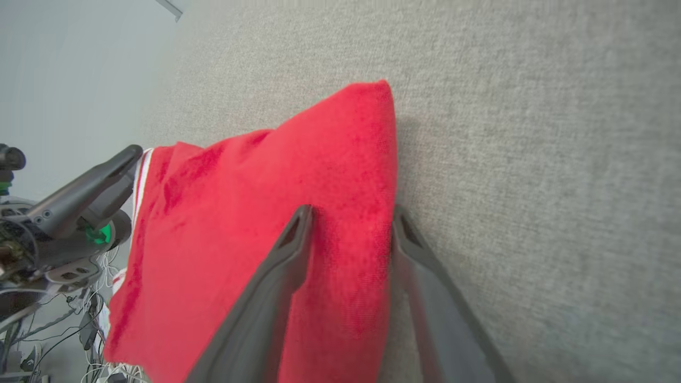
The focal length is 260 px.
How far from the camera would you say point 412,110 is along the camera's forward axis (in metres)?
0.114

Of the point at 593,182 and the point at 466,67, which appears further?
the point at 466,67

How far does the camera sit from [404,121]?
0.379 feet

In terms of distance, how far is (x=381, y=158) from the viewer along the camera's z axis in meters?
0.097

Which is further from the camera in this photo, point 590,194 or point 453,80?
point 453,80

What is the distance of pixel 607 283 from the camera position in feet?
0.227

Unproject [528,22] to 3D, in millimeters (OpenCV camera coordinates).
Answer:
(69, -62, 95)

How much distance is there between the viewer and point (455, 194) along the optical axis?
0.319ft

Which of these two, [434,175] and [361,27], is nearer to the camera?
[434,175]

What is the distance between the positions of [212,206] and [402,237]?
11.2 centimetres

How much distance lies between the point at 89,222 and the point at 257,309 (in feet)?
0.660

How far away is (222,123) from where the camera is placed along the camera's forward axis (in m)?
0.218

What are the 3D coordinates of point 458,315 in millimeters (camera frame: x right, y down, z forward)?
(28, 31, 63)

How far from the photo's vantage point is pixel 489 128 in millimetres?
95

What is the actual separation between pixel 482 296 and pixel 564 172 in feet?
0.154

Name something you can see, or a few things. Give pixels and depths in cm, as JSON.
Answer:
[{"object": "red fabric", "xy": [256, 213], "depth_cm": 12.8}]

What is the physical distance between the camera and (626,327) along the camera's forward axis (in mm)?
65

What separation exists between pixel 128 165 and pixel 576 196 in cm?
25.0
